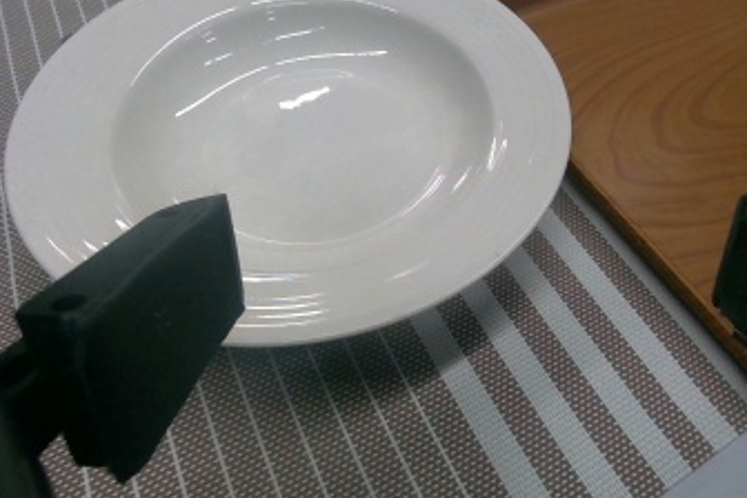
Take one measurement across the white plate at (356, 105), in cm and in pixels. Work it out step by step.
Actual size ≈ 19.9 cm
Edges: (7, 166), (563, 166)
Size in pixels = 563 - 7 = 556 px
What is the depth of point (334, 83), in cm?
23.7
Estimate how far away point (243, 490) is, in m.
0.15
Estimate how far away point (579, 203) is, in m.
0.21
